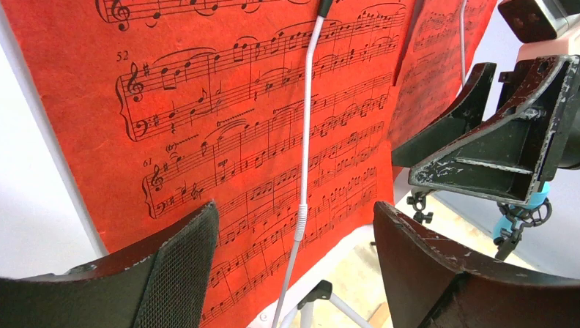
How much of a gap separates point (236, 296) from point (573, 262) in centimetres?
92.7

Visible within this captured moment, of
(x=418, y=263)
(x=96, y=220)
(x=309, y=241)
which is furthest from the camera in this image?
(x=309, y=241)

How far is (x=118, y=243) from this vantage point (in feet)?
0.402

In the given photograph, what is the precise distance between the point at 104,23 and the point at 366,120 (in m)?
0.170

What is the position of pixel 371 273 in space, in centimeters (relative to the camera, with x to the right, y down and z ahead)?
(19.6, 26.2, 74.9)

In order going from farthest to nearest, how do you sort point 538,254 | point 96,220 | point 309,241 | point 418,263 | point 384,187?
point 538,254, point 384,187, point 309,241, point 96,220, point 418,263

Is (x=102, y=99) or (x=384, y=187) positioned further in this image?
(x=384, y=187)

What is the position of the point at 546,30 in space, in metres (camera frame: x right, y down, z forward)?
(0.190, -0.099, 0.229)

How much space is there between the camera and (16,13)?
0.078 meters

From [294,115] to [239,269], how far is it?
3.65 inches

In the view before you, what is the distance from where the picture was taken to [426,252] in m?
0.087

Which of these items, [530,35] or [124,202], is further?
[530,35]

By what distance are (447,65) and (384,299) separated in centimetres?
56.4

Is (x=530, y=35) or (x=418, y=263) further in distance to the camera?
(x=530, y=35)

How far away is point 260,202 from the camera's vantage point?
0.174 metres

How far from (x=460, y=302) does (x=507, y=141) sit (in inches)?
7.65

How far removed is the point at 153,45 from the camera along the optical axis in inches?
4.02

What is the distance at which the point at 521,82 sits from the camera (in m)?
0.237

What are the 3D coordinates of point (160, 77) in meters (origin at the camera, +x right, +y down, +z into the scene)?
(-0.044, -0.029, 0.108)

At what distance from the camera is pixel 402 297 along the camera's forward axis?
0.350 ft

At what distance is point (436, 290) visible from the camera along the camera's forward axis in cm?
8.1

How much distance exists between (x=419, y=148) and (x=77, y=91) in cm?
26.4

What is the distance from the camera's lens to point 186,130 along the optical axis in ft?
0.405
